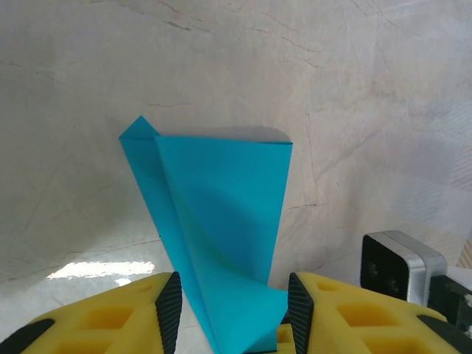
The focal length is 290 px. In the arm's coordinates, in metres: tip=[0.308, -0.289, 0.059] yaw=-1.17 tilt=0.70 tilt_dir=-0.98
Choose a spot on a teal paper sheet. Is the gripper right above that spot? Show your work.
Teal paper sheet: at (214, 192)
Spot straight below the gripper: (174, 239)
Offset right in the image ≈ 0.020 m
Offset up in the image ≈ 0.016 m
Image right, in the arm's axes = (cos(yaw), sin(yaw)) = (cos(-1.17), sin(-1.17)) = (0.390, -0.921)
Image up, in the arm's axes = (-sin(yaw), cos(yaw)) = (0.921, 0.390)
Move = offset right × image right + offset up × image up = 0.020 × (0.390, -0.921) + 0.016 × (0.921, 0.390) = (0.023, -0.012) m
New position = tip + move = (0.308, -0.289) + (0.023, -0.012) = (0.331, -0.301) m
Length of the move = √(0.023² + (-0.012)²) = 0.026 m
Lined up (within 0.02 m)? 0.026 ≥ 0.02, so no
